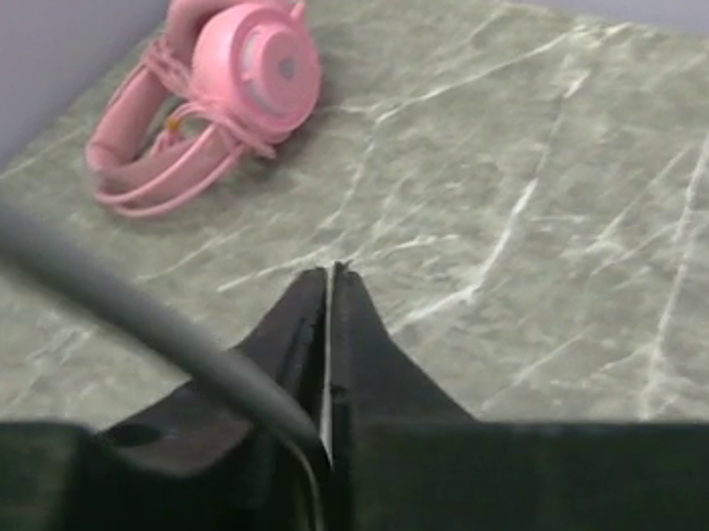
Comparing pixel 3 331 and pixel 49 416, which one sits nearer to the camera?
pixel 49 416

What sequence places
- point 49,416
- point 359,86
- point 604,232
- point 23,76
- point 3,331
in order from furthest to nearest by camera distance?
point 23,76 > point 359,86 > point 3,331 > point 49,416 > point 604,232

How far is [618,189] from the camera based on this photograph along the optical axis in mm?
504

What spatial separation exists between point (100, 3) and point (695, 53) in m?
0.546

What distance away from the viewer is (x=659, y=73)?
551 mm

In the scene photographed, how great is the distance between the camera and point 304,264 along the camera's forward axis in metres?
0.548

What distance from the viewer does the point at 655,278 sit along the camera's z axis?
0.459 meters

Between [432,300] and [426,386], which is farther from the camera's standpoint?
[432,300]

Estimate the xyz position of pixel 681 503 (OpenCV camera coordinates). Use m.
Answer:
(0.013, 0.010, 0.033)

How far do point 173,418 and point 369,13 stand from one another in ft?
2.186

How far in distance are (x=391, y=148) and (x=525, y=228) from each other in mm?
130

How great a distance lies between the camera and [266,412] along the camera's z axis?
8.6cm

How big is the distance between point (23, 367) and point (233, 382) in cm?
53.2

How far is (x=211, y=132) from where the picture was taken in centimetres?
56.2

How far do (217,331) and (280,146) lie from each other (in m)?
0.169

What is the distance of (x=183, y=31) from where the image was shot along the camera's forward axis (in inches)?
25.05

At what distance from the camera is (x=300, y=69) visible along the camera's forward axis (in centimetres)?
59.8

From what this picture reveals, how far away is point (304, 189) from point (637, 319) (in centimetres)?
25.7

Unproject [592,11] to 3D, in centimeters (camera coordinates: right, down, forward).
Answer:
(18.7, -20.0, 61.0)

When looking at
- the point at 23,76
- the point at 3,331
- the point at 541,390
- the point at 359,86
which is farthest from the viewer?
the point at 23,76

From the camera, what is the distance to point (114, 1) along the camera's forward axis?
0.772m

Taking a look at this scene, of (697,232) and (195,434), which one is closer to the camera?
(195,434)

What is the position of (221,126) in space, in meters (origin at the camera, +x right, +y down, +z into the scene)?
(-0.095, -0.099, 0.561)
